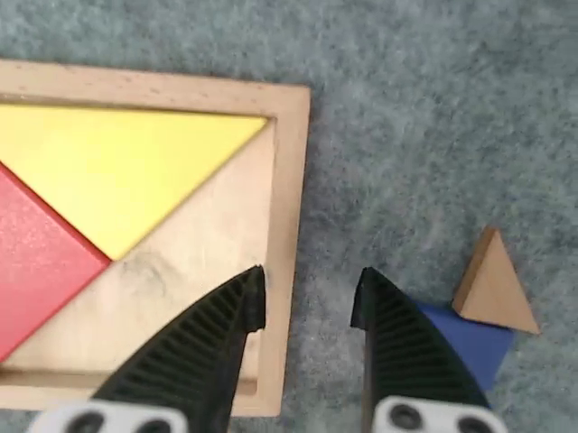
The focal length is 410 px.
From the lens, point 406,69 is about 13.9 cm away.
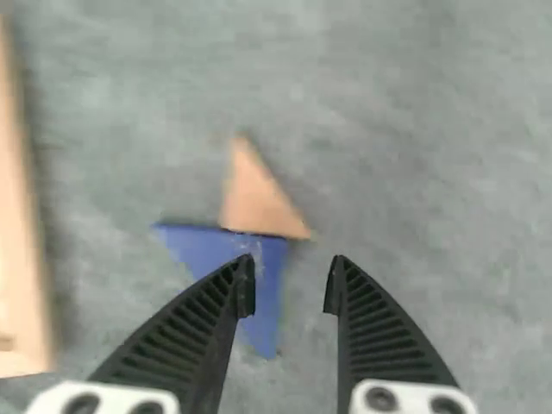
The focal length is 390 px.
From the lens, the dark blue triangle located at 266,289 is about 15.9 cm away.
